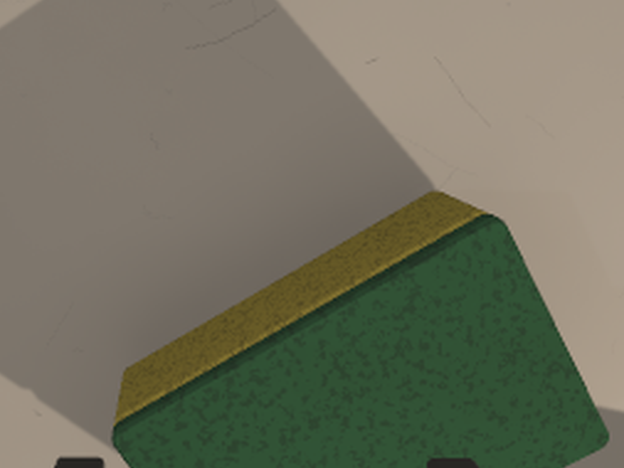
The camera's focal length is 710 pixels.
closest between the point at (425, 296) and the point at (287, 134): the point at (425, 296)
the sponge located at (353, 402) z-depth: 0.172 m
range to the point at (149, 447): 0.165 m
